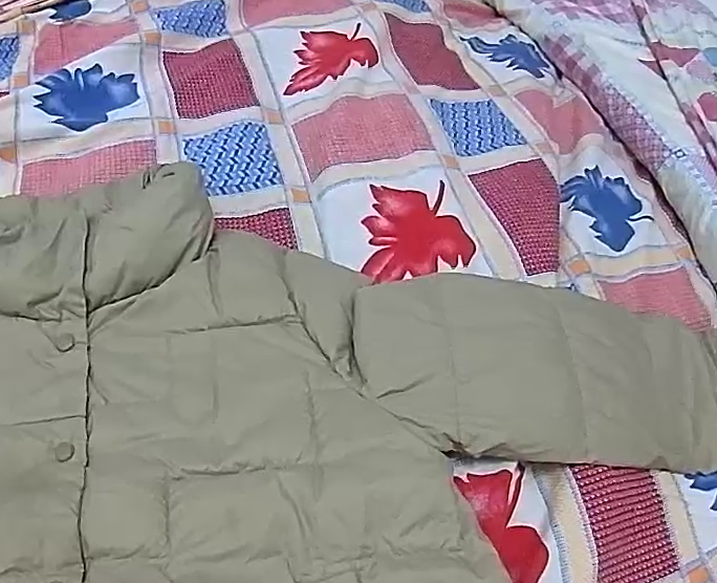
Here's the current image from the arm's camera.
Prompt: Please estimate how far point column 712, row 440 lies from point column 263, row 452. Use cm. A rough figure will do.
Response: About 39 cm.

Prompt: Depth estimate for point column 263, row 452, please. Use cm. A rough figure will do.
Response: Somewhere near 41 cm.

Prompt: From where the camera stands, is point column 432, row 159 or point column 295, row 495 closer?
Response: Looks like point column 295, row 495.

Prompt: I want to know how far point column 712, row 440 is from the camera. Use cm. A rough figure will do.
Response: Maybe 50 cm.

